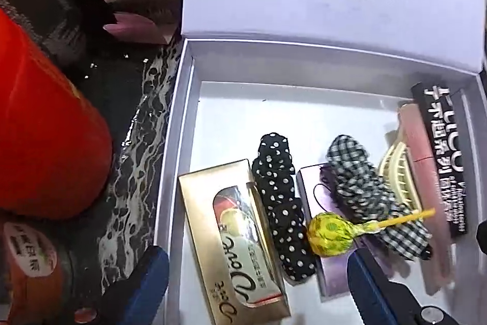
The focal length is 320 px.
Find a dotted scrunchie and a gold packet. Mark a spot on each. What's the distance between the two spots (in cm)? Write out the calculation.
Dotted scrunchie: pixel (283, 195), depth ≈ 20.2 cm
Gold packet: pixel (236, 247), depth ≈ 17.7 cm
Difference in the image plane ≈ 4.0 cm
Depth difference = 20.2 - 17.7 = 2.5 cm
Straight-line distance = √(difference in the image plane² + depth difference²) = √(4.0² + 2.5²) = 4.7 cm
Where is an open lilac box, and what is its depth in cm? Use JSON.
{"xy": [174, 190], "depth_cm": 19.0}
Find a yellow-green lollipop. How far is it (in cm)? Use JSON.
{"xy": [332, 229], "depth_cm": 17.5}
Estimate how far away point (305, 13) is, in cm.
18.5
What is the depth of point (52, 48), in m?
0.194
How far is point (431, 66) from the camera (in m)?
0.195
